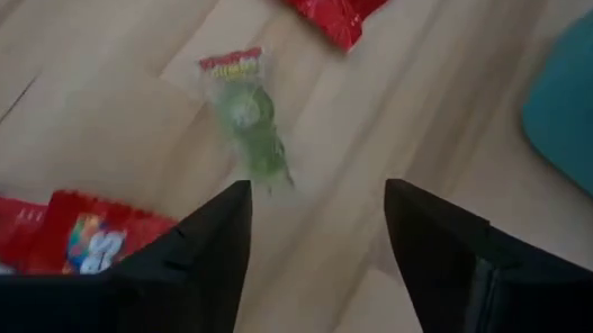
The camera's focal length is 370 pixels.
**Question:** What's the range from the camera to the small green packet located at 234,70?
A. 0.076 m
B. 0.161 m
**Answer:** B

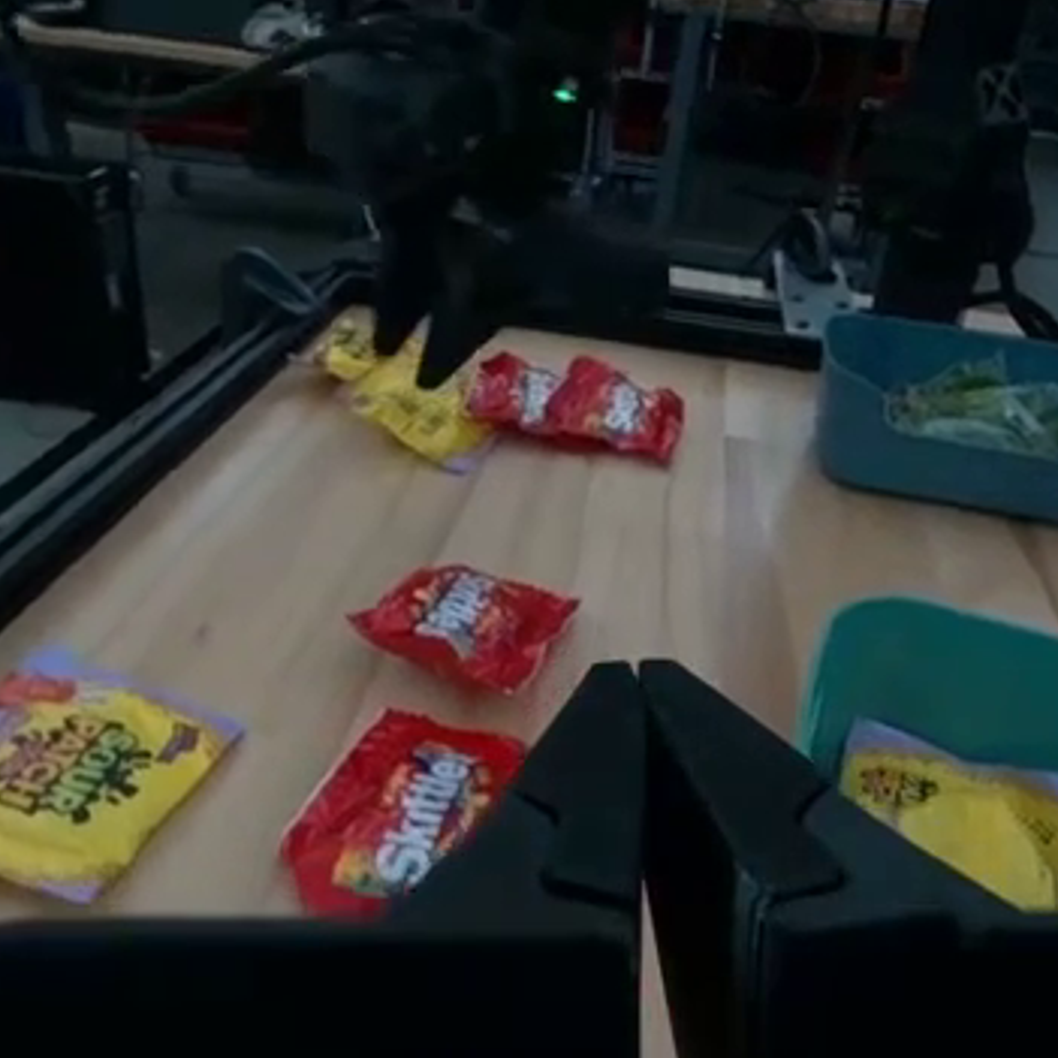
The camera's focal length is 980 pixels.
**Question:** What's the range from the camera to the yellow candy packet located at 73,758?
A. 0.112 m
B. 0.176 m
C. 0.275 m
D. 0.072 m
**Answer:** C

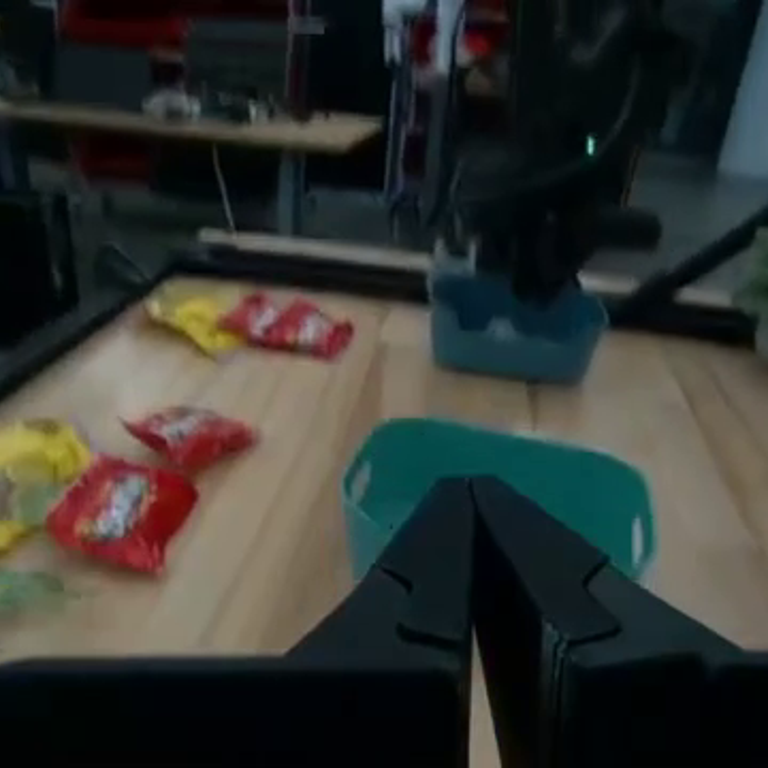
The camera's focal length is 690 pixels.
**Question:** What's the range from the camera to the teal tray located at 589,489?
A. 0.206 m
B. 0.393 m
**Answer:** B

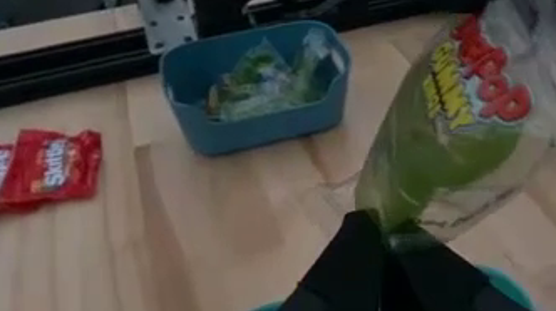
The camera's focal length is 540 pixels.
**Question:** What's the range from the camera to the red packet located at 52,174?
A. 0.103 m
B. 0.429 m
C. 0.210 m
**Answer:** B

